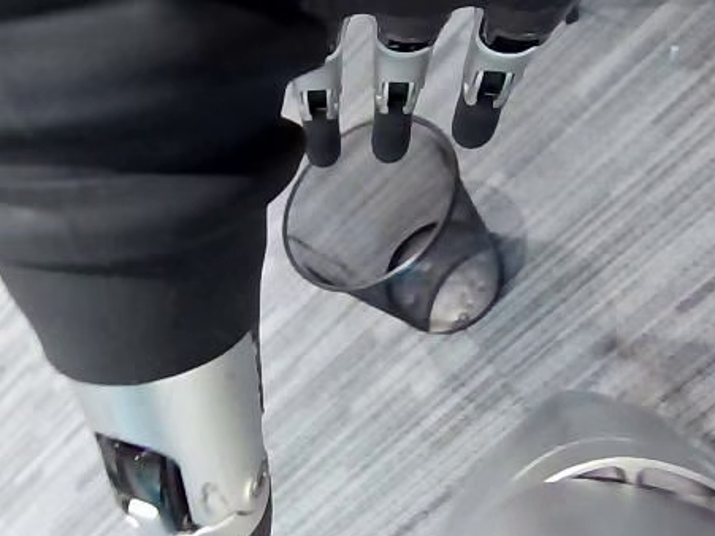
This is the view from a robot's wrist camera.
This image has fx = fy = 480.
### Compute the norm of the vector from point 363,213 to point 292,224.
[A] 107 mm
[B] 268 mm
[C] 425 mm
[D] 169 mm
[A] 107 mm

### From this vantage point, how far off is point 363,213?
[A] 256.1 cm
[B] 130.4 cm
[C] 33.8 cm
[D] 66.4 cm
[D] 66.4 cm

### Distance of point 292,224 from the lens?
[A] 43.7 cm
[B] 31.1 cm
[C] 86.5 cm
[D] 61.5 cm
[D] 61.5 cm

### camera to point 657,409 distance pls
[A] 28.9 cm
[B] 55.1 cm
[B] 55.1 cm

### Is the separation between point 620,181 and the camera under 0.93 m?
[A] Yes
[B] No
[A] Yes

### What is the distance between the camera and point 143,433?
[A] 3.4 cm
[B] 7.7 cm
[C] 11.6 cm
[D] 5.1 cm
[B] 7.7 cm

